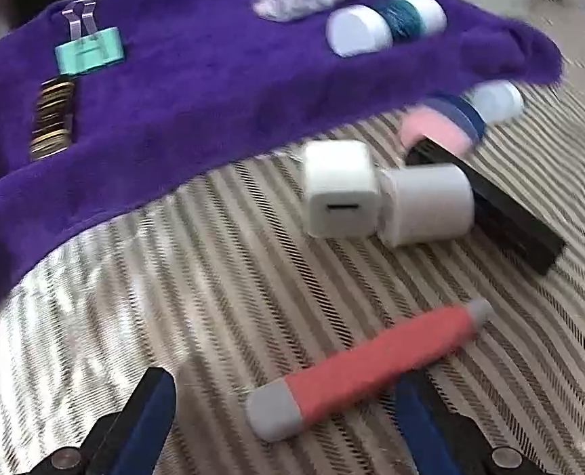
Verify: the pink-and-blue capsule at <440, 123> has smaller depth from the camera than the white charger plug at <339, 188>.
A. Yes B. No
-> B.
From where this photo was taken, how far away is the pink stick at <360, 375>?
A. 38.3cm B. 6.5cm C. 11.7cm D. 21.2cm
-> C.
How far away from the viewer does the black bar at <503, 219> sit?
A. 14.7cm B. 9.2cm C. 5.7cm D. 3.6cm
-> A.
The surface at <360, 361> is how far from the camera?
A. 1.3cm B. 11.9cm C. 2.7cm D. 5.7cm
-> B.
depth of the surface at <507, 280>
A. 29.6cm B. 3.8cm C. 7.6cm D. 15.0cm
-> D.
Any idea how far the white charger plug at <339, 188> is from the black bar at <503, 219>?
A. 11.0cm B. 6.6cm C. 3.9cm D. 18.3cm
-> B.
Farther one, the surface at <496, 99> or the surface at <385, 398>?
A. the surface at <385, 398> B. the surface at <496, 99>
-> B.
Range to the surface at <310, 182>?
A. 14.9cm B. 9.8cm C. 4.3cm D. 6.5cm
-> A.
